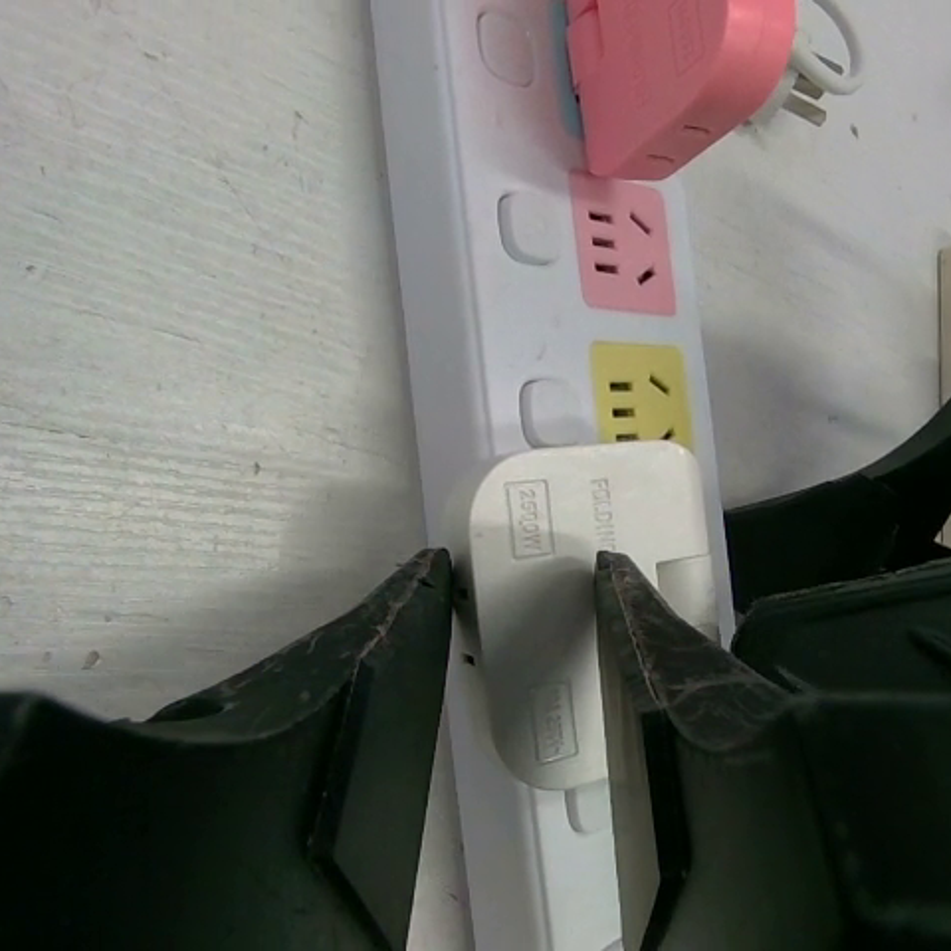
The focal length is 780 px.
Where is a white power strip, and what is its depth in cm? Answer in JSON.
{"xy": [549, 296], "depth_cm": 17.5}
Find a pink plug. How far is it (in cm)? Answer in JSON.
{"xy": [672, 74], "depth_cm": 15.7}
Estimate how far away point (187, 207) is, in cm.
15.5
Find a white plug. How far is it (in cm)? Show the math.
Location: (545, 510)
Edge pixels: (572, 449), (600, 779)
Span in the image = √((600 - 572)² + (779 - 449)²) = 331 px
Real span ≈ 6.4 cm
Distance = focal length · real span / span in the image = 780 · 6.4 / 331 = 15.1 cm
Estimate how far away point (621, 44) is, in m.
0.165
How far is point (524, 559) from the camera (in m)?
0.146
